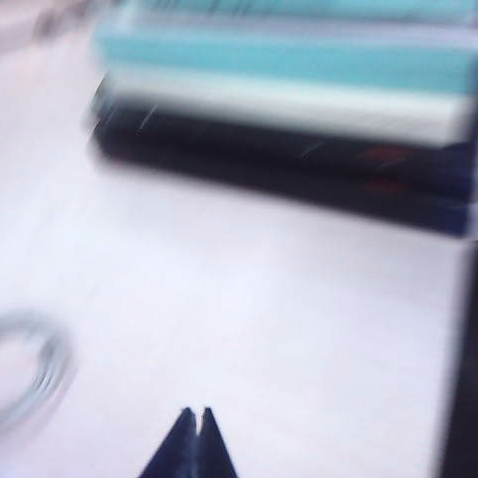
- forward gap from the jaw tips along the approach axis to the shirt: Not in this picture.
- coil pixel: (5, 372)
